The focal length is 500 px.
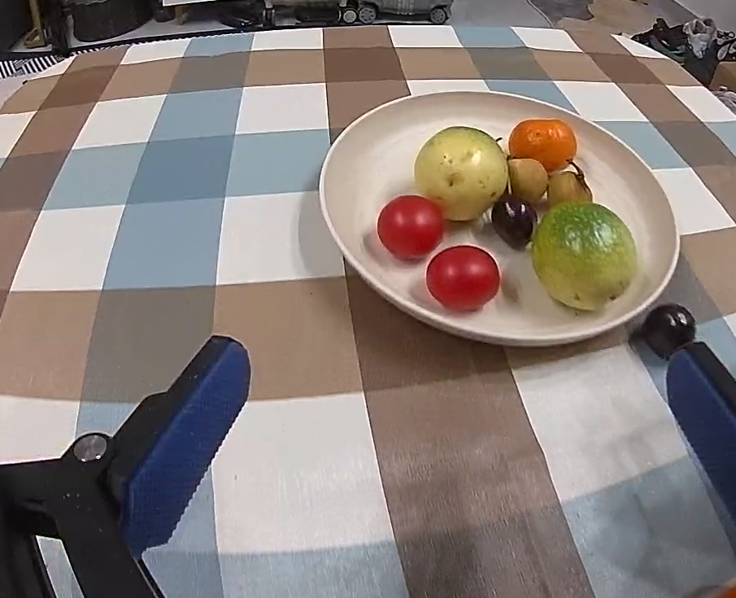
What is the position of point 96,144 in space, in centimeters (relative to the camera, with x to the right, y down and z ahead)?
(-20.2, -9.9, 31.4)

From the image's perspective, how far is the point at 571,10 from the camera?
1.665m

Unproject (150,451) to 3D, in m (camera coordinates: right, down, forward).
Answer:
(-0.038, 0.027, 0.077)

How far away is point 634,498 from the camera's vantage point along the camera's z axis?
0.574ft

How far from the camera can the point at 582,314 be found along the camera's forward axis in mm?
224

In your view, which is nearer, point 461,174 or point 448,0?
point 461,174

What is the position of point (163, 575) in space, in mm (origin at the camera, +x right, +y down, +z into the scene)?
(-81, 108, 159)

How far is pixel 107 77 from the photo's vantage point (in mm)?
372

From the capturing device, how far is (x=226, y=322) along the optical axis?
0.759ft

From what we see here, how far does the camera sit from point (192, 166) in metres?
0.300

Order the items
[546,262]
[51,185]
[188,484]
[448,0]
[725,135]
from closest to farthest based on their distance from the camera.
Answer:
[188,484], [546,262], [51,185], [725,135], [448,0]

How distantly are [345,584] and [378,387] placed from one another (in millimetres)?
86

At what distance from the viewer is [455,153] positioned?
0.761ft

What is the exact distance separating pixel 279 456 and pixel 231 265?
0.105m

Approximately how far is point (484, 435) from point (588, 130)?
0.703 feet

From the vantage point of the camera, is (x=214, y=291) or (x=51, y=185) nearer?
(x=214, y=291)

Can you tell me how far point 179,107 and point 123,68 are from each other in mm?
108

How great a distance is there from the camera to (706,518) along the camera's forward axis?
0.164 m

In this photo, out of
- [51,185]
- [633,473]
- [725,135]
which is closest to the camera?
[633,473]

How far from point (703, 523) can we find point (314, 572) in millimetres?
157

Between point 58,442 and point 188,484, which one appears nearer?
point 188,484

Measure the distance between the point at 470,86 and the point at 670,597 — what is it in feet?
1.216

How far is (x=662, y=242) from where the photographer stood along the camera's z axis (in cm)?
23.6
